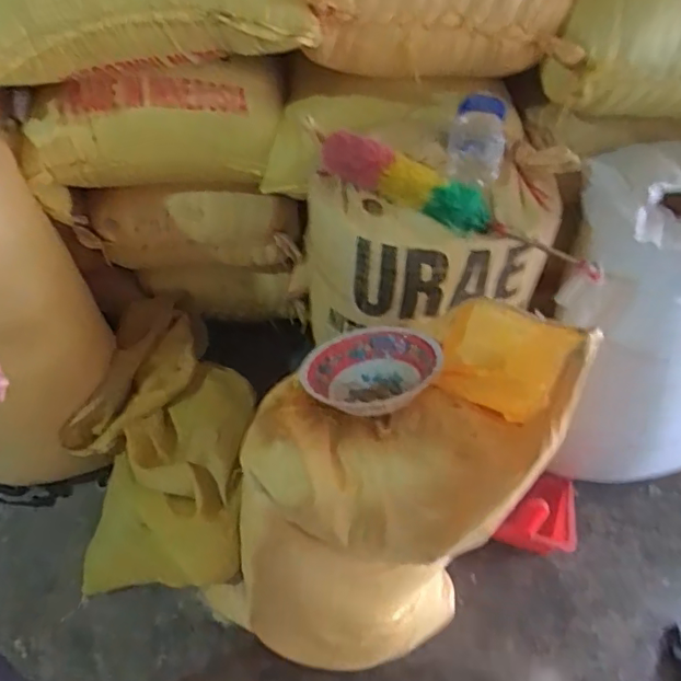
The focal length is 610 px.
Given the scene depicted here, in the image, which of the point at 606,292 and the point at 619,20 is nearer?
the point at 619,20

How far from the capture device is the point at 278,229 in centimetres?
128.8

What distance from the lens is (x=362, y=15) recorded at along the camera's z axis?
0.868 meters

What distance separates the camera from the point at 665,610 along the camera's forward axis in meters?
1.268

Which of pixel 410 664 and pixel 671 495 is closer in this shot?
pixel 410 664

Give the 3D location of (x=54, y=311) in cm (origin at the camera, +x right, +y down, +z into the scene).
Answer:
(-50.0, -5.1, 106.4)

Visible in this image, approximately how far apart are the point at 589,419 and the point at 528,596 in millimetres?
453

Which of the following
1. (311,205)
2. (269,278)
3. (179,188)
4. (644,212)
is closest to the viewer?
(644,212)

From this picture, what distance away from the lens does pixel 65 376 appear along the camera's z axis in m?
1.165

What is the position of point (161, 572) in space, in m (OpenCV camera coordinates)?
(-0.355, 0.459, 1.225)

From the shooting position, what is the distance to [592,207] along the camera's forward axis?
1.013m

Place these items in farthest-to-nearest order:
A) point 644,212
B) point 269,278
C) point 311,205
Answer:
point 269,278 > point 311,205 > point 644,212

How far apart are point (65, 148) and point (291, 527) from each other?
0.757m

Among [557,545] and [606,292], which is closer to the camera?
[606,292]

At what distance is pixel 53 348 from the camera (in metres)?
1.107

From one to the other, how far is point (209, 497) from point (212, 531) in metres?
0.064

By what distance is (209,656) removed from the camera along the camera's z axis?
48.88 inches

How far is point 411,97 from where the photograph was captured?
3.302 feet

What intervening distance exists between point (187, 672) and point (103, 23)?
1162 millimetres

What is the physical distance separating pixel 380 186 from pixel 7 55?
569 millimetres

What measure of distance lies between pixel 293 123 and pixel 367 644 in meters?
0.883

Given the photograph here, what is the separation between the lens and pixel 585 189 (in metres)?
1.007

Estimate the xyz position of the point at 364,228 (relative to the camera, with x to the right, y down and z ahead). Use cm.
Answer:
(3.7, -17.5, 94.0)
